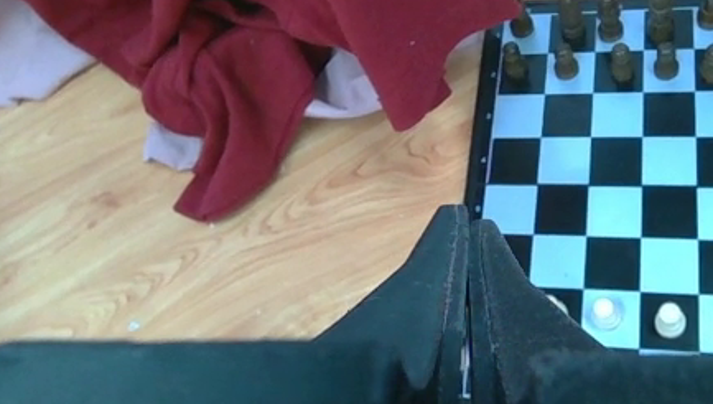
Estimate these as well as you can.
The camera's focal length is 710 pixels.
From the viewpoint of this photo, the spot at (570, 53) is 42.9 centimetres away.
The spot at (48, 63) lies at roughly 63.3 centimetres from the camera.
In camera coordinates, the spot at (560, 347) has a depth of 7.8 centimetres.
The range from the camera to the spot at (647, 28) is 43.7 centimetres.
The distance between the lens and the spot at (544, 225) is 41.9 centimetres.
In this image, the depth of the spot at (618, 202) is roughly 40.6 centimetres.
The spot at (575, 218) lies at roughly 41.3 centimetres from the camera.
